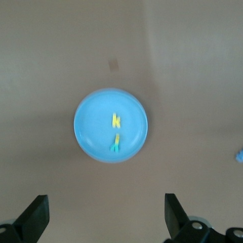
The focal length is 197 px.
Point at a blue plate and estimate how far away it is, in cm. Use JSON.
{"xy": [93, 121], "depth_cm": 54.4}
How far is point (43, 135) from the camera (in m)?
0.56
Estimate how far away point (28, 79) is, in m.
0.53
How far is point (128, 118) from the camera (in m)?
0.54
